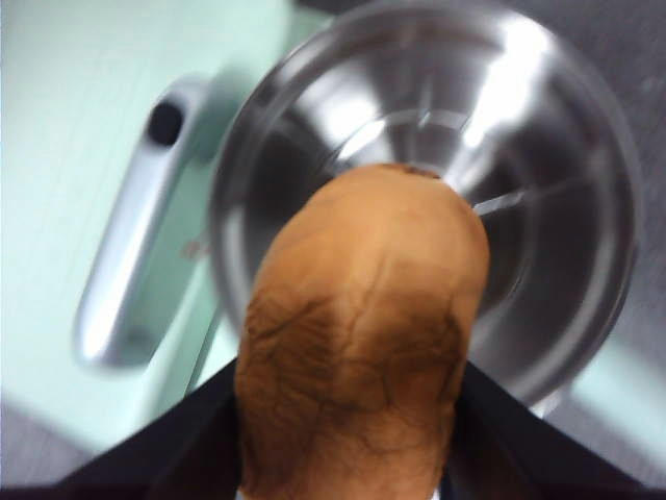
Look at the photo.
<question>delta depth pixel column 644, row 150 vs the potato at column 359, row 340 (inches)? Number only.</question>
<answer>8</answer>
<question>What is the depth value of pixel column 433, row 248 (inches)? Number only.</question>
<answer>3</answer>
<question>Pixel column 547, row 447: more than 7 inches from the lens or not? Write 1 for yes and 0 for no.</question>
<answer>0</answer>
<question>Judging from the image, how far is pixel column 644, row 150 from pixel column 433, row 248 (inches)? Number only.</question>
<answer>10</answer>
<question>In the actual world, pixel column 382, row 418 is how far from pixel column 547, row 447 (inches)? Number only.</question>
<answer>1</answer>
